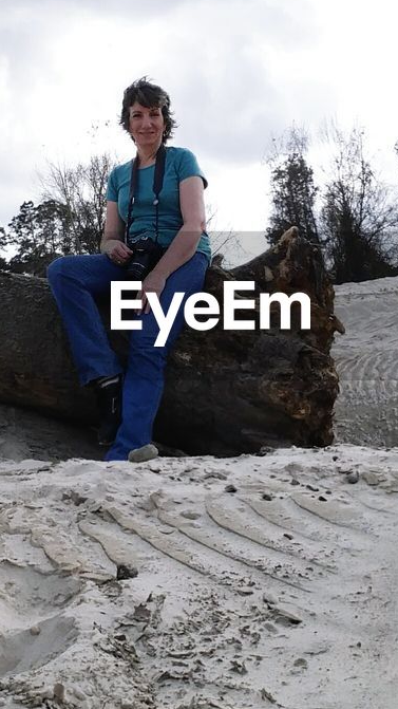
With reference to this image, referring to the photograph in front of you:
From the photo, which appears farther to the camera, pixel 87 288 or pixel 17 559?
pixel 87 288

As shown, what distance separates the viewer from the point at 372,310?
1303cm

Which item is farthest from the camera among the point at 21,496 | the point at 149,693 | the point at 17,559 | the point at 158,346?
the point at 158,346

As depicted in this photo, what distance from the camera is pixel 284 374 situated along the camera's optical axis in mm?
4344

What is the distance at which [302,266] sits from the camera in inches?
187

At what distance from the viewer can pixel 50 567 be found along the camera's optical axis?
2.38 m

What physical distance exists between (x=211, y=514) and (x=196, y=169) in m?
2.22

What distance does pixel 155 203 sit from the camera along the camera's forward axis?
4295 millimetres

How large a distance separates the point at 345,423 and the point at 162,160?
8.42 feet

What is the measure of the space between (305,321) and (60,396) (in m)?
1.48

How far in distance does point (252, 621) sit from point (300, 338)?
2.55 m

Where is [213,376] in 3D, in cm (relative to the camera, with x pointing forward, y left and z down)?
(442, -8, 12)

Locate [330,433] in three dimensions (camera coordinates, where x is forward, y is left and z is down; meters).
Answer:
(4.64, -0.76, 0.45)

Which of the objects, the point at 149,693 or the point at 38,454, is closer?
the point at 149,693

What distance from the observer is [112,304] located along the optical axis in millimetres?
4354

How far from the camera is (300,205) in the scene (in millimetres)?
28295

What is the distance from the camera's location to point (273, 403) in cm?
432

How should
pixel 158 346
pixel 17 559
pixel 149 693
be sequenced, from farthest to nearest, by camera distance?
pixel 158 346 > pixel 17 559 > pixel 149 693

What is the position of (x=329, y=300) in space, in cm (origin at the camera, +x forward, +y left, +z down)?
(490, -81, -34)

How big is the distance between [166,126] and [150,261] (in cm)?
91

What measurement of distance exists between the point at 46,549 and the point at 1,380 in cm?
230

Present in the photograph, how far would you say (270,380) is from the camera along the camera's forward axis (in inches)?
171
